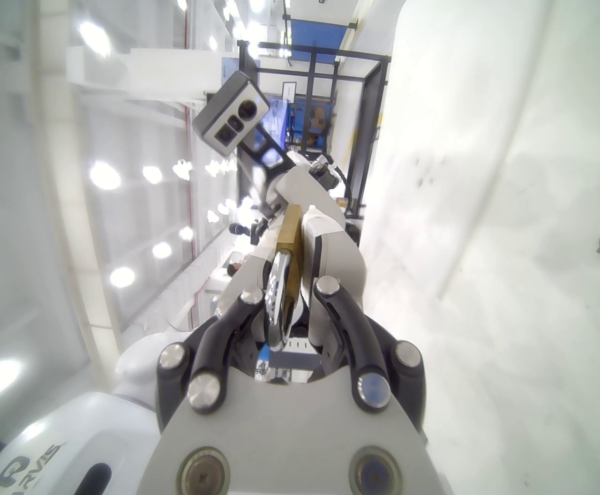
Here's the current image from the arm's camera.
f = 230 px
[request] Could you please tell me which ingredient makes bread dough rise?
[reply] Yeast
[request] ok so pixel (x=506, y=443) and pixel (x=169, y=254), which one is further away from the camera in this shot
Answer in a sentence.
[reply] Pixel (x=169, y=254), it's more distant.
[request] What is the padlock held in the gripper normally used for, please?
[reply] Locking things securely
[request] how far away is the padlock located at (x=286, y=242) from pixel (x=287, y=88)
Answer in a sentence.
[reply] I get 13.2 feet.
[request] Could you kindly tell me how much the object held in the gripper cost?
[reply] Sorry, I can't tell its price from the photo.
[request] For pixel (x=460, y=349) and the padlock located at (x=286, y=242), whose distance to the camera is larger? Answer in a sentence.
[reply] That would be pixel (x=460, y=349).
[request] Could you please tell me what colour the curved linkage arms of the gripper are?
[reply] Black
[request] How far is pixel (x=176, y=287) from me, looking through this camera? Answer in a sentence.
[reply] That's 14.9 feet.
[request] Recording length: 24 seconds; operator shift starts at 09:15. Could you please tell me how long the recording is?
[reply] 24 seconds
